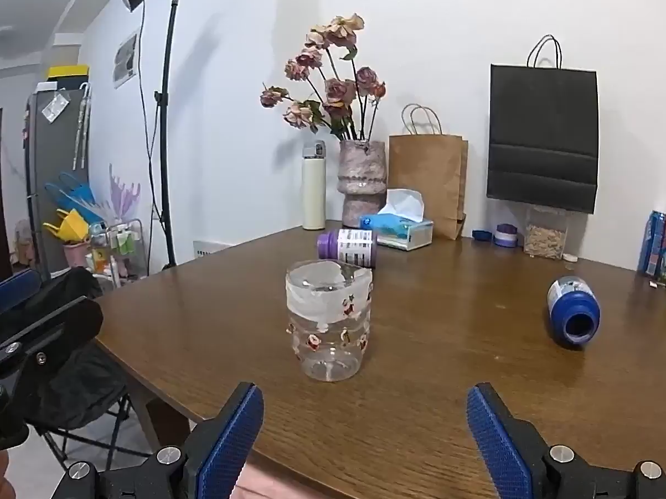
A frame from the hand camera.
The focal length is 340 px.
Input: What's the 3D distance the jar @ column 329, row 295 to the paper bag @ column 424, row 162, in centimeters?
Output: 68 centimeters or so.
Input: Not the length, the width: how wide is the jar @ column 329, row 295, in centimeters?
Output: I'd put it at 7 centimeters.
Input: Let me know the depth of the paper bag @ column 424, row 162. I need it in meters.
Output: Looks like 0.81 meters.
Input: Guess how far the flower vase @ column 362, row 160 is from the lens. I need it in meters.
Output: 0.82 meters from the camera.
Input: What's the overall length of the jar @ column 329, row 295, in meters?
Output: It's 0.11 meters long.
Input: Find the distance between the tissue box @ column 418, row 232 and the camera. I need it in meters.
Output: That's 0.70 meters.
